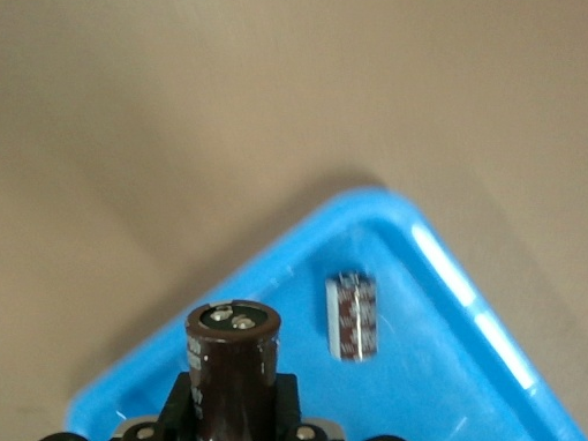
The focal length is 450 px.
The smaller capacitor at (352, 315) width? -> Approximately 2.8 centimeters.
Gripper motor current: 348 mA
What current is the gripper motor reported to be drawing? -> The gripper motor is drawing 348 mA.
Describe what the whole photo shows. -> A blue tray with a rounded corner sits on a plain tan surface. A small brown and silver capacitor lies in the tray, while a larger dark brown capacitor stands in front at the black gripper.
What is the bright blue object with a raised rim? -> It is a shallow tray.
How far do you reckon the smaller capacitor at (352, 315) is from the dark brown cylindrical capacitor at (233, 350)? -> Best guess: 14.0 centimeters.
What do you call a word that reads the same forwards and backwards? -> A palindrome
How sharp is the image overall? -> Soft and somewhat blurry
